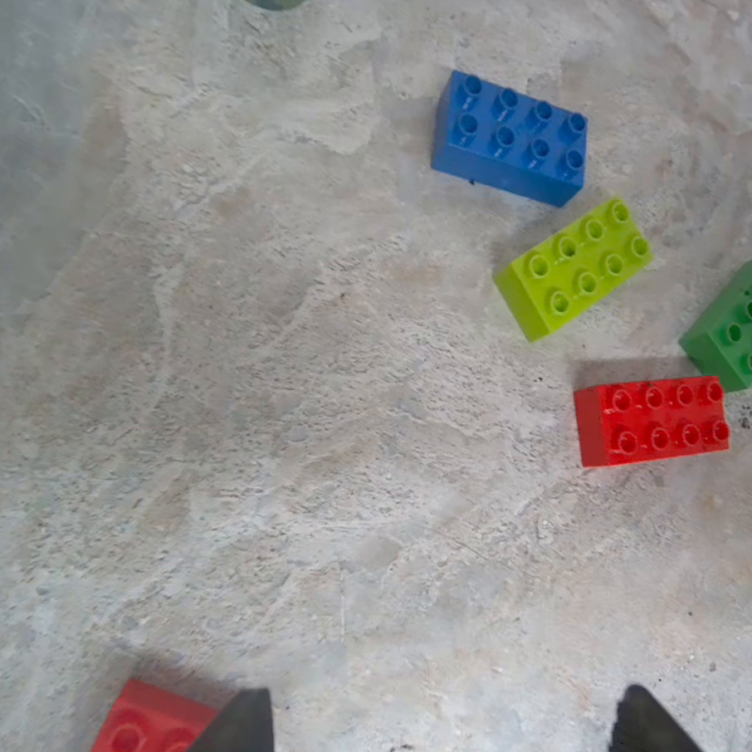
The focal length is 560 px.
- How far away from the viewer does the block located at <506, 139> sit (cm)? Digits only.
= 22.6
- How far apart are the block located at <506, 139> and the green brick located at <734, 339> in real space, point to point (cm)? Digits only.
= 13.0
